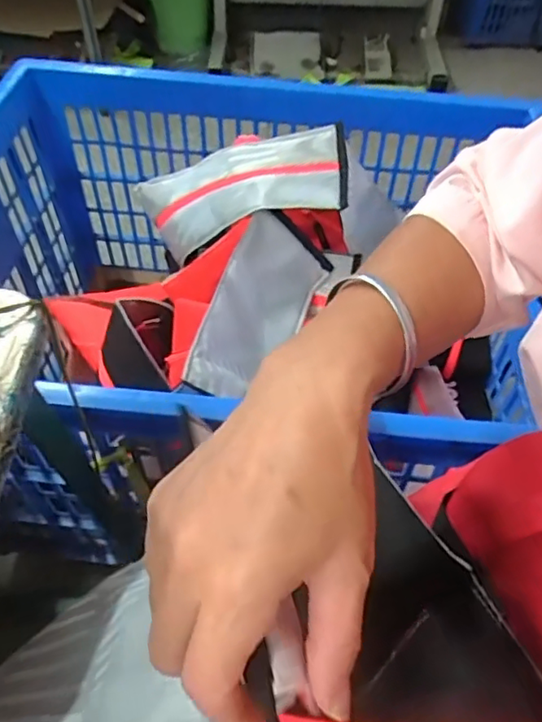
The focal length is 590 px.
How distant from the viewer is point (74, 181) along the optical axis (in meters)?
1.043

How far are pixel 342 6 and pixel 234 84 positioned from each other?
1428mm

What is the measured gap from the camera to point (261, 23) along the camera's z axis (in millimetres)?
2069

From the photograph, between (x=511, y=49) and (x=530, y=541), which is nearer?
(x=530, y=541)

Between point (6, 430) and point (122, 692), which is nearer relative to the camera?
point (122, 692)

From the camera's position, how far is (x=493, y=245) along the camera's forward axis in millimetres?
322

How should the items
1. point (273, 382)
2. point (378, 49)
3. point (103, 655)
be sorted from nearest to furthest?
point (273, 382)
point (103, 655)
point (378, 49)

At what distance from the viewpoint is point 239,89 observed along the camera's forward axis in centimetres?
92.3

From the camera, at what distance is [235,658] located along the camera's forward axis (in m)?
0.206

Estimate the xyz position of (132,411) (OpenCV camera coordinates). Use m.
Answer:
(-0.127, 0.046, 0.544)

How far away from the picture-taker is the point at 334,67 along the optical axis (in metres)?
2.073

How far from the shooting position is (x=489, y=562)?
15.63 inches

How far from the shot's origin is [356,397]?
235mm

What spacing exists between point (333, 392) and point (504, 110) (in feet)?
2.808

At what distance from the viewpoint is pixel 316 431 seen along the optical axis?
0.729ft

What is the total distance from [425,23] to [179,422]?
6.879ft

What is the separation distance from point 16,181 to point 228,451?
0.826 metres

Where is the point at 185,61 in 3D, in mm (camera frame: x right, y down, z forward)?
(-311, -1096, 2152)

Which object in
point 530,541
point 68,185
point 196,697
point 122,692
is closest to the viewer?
point 196,697

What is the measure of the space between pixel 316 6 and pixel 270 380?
6.983 ft

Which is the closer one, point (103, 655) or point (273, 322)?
point (103, 655)

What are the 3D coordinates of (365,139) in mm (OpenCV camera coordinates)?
(151, -354, 935)

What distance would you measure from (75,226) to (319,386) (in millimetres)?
970
